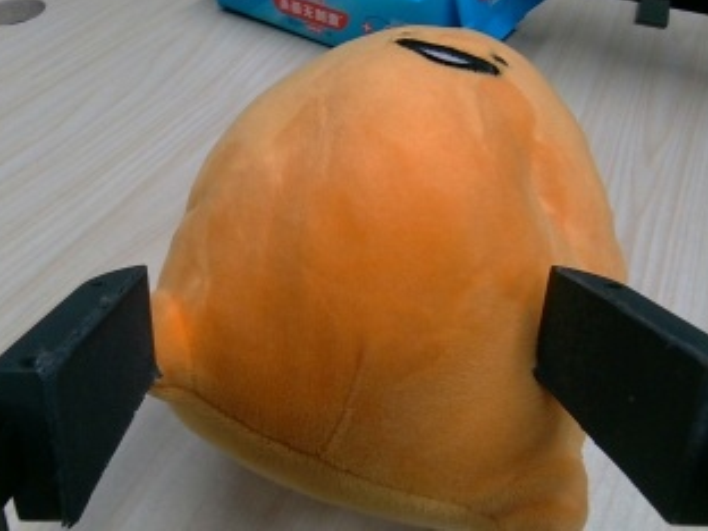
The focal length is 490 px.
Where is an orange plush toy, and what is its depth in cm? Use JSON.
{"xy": [395, 196], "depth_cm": 8.7}
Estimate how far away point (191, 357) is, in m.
0.103
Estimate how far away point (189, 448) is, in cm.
16.4
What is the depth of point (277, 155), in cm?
9.6
